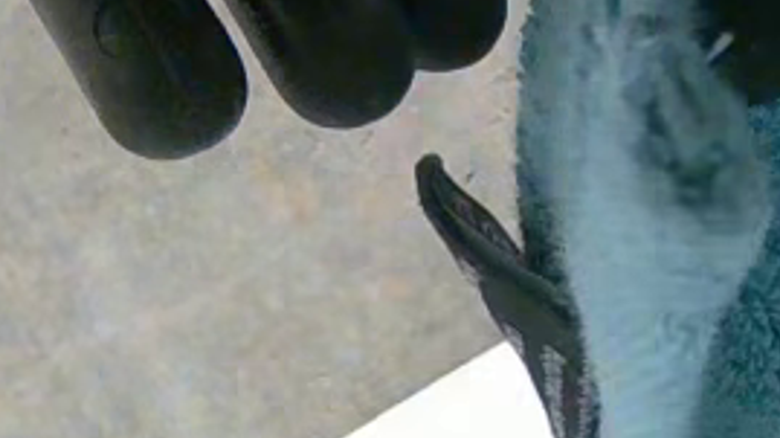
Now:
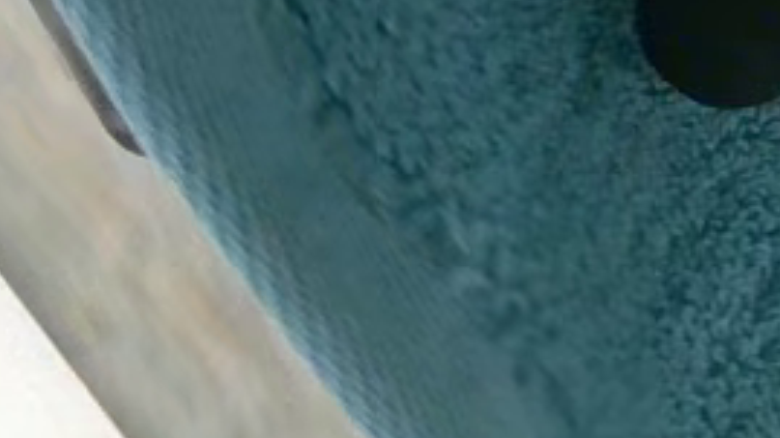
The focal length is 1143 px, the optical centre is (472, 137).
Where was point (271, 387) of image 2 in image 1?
out of view
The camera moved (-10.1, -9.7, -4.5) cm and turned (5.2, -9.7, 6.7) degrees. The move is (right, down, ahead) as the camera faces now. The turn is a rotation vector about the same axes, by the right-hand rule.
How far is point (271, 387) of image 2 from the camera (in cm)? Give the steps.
In image 1: out of view, so can't triangulate
Depth by eye ≈ 71.6 cm
